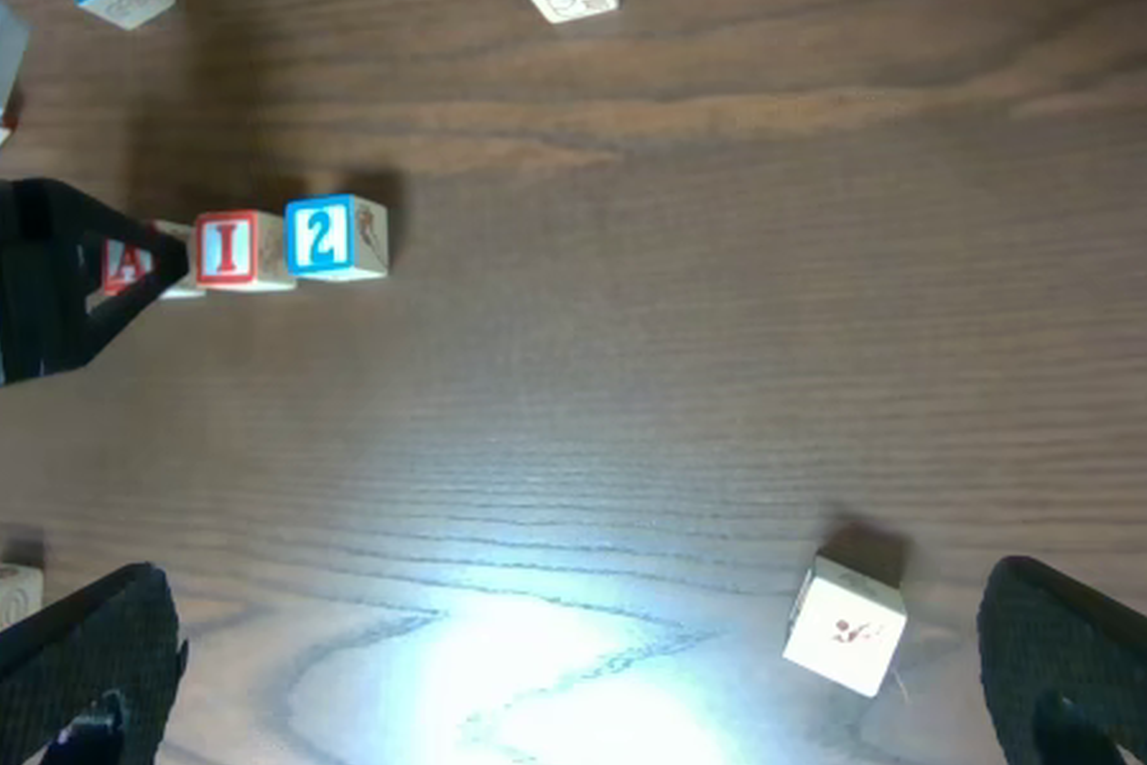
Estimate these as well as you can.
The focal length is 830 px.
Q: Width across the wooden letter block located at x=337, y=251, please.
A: Approx. 3.9 cm.
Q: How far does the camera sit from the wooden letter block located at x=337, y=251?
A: Approx. 32.2 cm.
